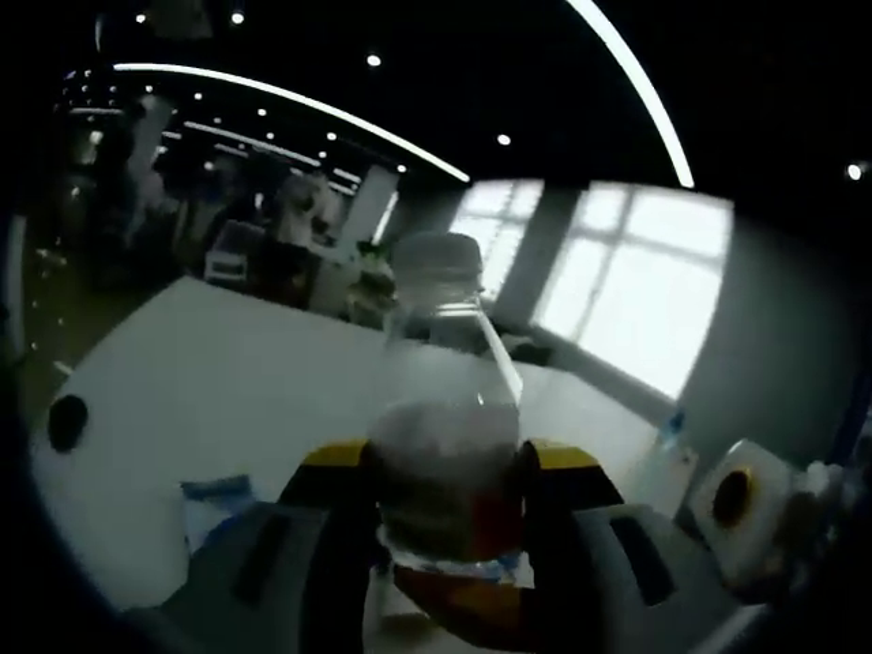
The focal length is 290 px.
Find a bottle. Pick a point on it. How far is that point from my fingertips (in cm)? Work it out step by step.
Where the fingertips would meet: at (442, 430), depth ≈ 12.4 cm
Bottle: at (446, 429), depth ≈ 8.0 cm
Ahead = object depth − fingertip depth = 8.0 − 12.4 = -4.4 cm
Right of the fingertips ≈ 0.2 cm
Down from the fingertips ≈ -1.8 cm
Straight-line distance = √(ahead² + right² + down²) = √((-4.4)² + 0.2² + (-1.8)²) = 4.8 cm
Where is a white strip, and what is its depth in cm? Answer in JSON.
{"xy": [289, 96], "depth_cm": 251.9}
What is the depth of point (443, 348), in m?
0.088
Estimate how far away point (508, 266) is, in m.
3.424
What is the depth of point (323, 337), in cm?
85.8
